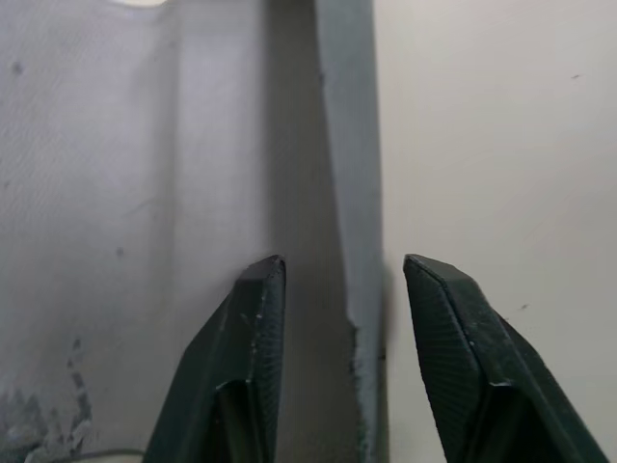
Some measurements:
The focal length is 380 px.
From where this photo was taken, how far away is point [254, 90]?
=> 11.6 centimetres
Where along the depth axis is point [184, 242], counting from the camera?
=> 10.8 centimetres
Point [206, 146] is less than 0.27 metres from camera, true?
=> Yep
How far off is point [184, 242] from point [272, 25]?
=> 7.3 centimetres
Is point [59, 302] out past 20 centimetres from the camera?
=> Nope
